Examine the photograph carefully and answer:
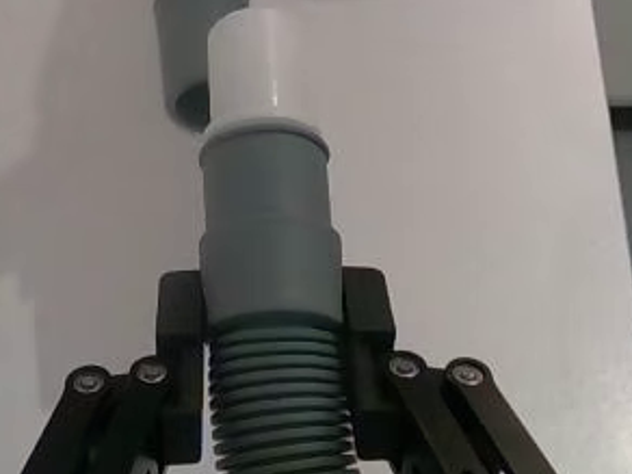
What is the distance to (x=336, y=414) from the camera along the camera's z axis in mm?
159

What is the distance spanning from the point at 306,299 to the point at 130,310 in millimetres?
158

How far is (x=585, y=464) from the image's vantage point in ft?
0.869

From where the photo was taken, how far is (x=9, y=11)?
406mm

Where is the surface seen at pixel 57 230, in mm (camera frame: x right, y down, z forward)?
(-101, -3, 326)

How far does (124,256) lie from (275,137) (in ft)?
0.534

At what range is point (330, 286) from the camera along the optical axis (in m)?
0.164

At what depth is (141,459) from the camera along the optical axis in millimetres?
142

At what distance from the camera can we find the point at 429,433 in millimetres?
144

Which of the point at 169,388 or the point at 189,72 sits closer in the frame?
the point at 169,388

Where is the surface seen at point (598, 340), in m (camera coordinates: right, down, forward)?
(0.092, 0.034, 0.291)

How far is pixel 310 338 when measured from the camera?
16.0 cm

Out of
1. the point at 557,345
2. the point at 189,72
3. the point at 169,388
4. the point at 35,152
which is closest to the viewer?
the point at 169,388

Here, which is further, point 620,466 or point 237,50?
point 620,466

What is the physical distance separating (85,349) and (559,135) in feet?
0.665

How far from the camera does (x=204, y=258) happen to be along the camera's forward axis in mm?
169

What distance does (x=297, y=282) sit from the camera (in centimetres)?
16.1

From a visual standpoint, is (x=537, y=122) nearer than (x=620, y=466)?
No

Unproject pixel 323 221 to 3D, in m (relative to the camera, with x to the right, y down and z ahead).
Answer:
(0.001, -0.003, 0.170)

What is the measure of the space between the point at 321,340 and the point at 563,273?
17.0cm

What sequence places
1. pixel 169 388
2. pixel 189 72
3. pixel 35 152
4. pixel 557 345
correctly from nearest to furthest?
1. pixel 169 388
2. pixel 189 72
3. pixel 557 345
4. pixel 35 152

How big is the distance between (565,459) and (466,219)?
9.6 cm

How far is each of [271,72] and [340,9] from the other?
9.31 inches
